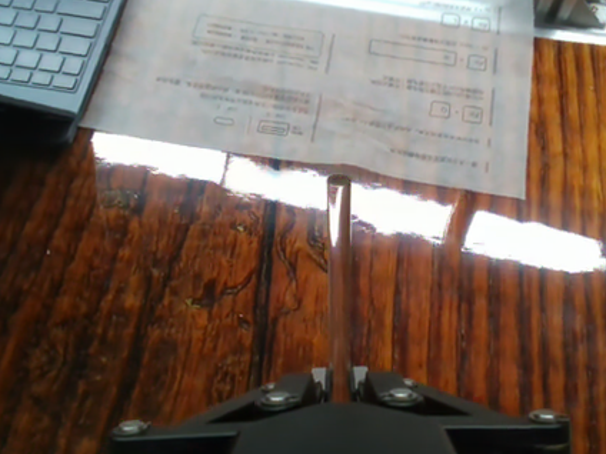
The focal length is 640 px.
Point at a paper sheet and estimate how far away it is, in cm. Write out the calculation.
Position in the image: (326, 57)
Endpoints: (122, 23), (530, 81)
Size in pixels = √((530 − 122)² + (81 − 23)²) = 412 px
Physical size ≈ 34.4 cm
Distance = focal length × physical size ÷ size in pixels = 640 × 34.4 ÷ 412 = 53.4 cm
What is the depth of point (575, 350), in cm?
43.5
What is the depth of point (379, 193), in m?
0.48
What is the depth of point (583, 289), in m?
0.46
